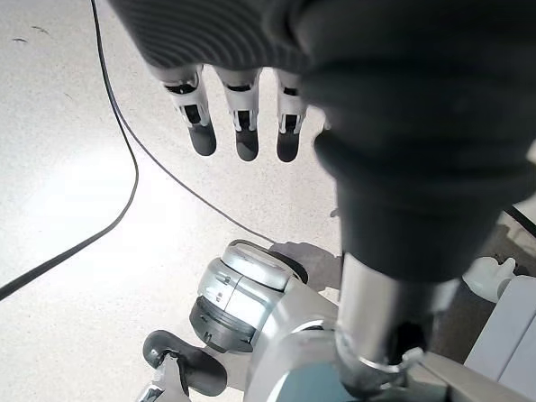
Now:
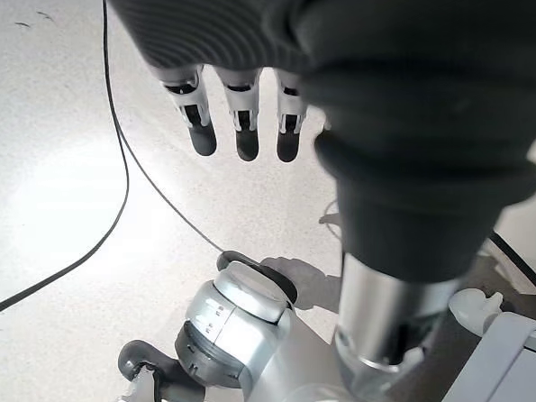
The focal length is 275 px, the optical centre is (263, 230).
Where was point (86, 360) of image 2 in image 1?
[110, 355]
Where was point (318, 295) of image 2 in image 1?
[329, 276]
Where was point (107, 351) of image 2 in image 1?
[130, 344]
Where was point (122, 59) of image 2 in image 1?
[117, 62]
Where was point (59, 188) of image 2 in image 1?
[70, 193]
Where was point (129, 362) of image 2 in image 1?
[153, 351]
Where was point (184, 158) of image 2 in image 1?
[185, 154]
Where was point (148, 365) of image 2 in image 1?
[171, 353]
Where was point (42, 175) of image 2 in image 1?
[53, 182]
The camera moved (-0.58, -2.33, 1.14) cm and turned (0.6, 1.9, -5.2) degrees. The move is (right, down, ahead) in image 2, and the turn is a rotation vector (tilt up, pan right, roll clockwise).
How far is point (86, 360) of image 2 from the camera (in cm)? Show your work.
Match in image 1: (110, 355)
Lens distortion: small
With the camera's turn undone = (110, 355) rotated by (-0.6, -1.9, 5.2) degrees = (86, 346)
Disparity in y = 346 - 360 = -14 px
Pixels from centre = 346 - 230 = 116 px
Depth = (focal length * move down - pixels from centre * move ahead) / disparity = (275 * (-2.33) - 116 * 1.14) / (-14) = (-640.75 - 132.24) / (-14) = -772.99 / (-14) = 55.2 cm
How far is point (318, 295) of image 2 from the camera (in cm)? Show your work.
Match in image 1: (329, 276)
Lens distortion: small
With the camera's turn undone = (329, 276) rotated by (-0.6, -1.9, 5.2) degrees = (315, 284)
Disparity in y = 284 - 295 = -11 px
Pixels from centre = 284 - 230 = 54 px
Depth = (focal length * move down - pixels from centre * move ahead) / disparity = (275 * (-2.33) - 54 * 1.14) / (-11) = (-640.75 - 61.56) / (-11) = -702.31 / (-11) = 63.8 cm
